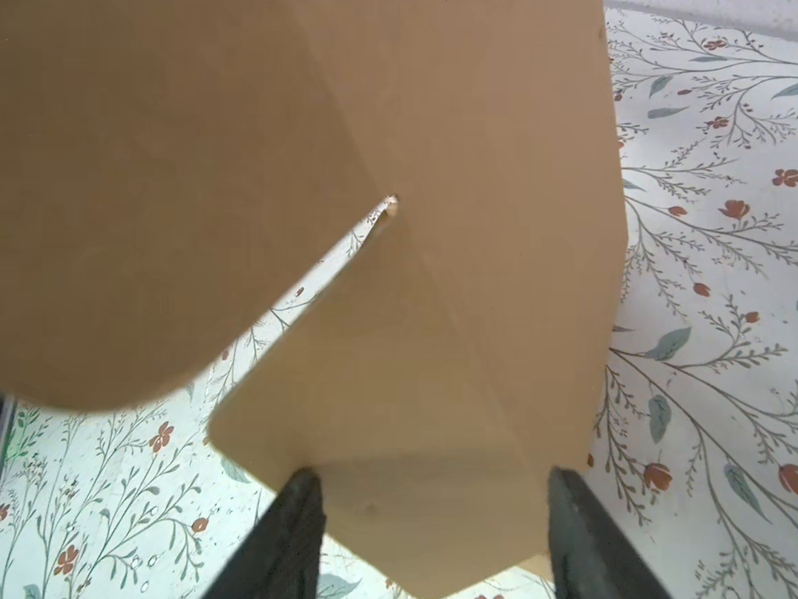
* **sideways and up-down fingertip shift to the tan-brown cardboard paper box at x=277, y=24:** left: 1.9cm, up: 8.4cm
